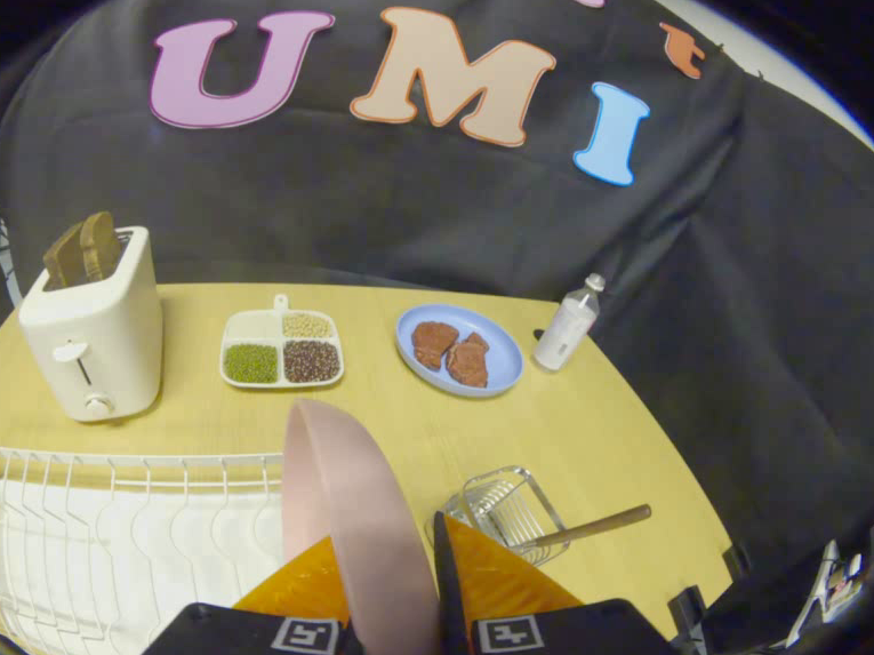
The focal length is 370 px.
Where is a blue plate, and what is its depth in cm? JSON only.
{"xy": [502, 359], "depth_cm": 61.2}
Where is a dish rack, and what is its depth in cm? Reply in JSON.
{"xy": [121, 516], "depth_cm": 24.8}
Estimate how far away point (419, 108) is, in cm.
53.2
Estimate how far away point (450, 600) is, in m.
0.080
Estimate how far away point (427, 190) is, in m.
0.689
